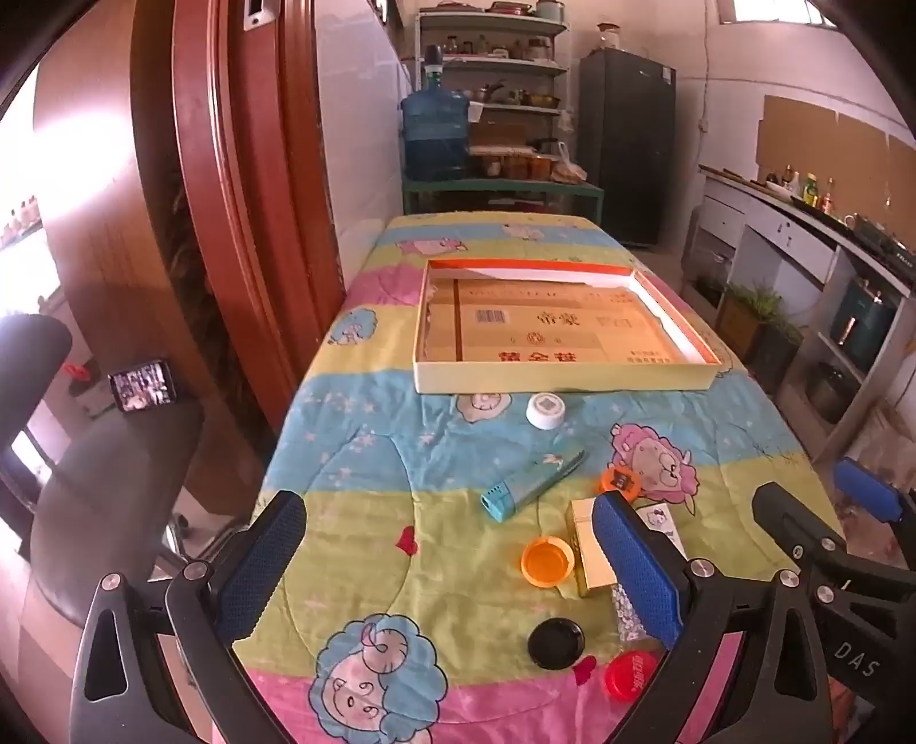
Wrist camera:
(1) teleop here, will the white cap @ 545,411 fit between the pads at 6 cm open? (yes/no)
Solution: Yes
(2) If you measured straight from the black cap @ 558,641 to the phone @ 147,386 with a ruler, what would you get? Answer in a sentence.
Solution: They're about 62.4 cm apart.
